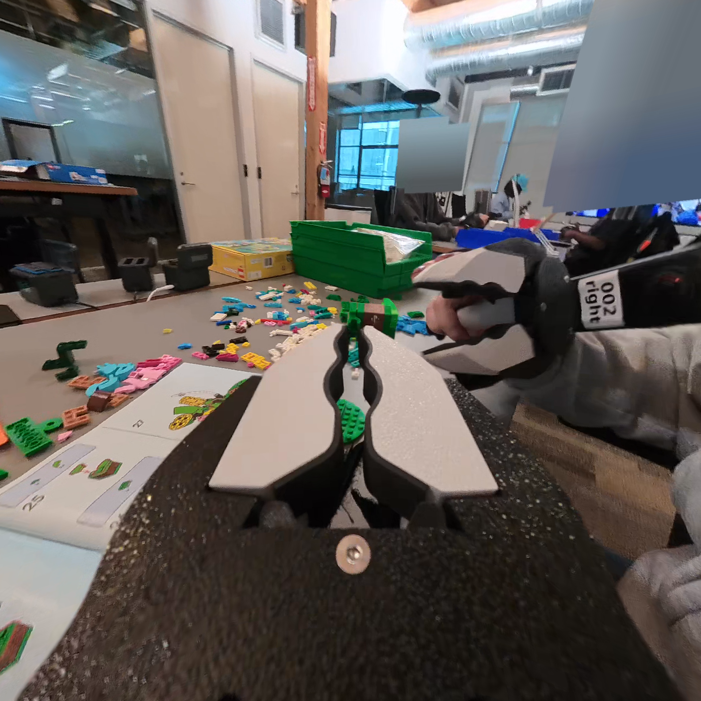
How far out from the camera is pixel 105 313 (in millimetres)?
456

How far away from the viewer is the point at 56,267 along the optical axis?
0.47 meters

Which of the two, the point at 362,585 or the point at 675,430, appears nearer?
the point at 362,585

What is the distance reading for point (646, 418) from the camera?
0.29 m

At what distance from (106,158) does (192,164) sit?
89.5 centimetres

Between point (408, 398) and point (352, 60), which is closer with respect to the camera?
point (408, 398)

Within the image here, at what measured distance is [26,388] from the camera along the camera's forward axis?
28.4 centimetres

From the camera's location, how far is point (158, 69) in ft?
9.92

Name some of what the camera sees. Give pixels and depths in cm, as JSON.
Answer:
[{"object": "grey table", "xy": [114, 333], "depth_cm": 40.0}, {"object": "yellow box", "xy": [250, 258], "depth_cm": 65.8}, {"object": "round green plate", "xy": [351, 419], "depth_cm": 27.9}, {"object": "open instruction booklet", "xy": [125, 428], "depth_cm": 24.7}]

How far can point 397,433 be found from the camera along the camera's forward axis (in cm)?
7.6

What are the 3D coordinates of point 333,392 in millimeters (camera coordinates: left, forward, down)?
(6, 98, 14)

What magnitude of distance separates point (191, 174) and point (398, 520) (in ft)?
15.14

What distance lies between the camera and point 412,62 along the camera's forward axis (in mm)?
4258

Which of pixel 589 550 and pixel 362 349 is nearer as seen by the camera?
pixel 589 550

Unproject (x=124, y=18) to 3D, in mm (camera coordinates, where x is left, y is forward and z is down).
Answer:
(2141, 2789, -3149)

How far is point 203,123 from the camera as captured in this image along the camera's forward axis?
3.58 meters

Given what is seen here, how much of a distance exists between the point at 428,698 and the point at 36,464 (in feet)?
0.98

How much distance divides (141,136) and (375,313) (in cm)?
442.9
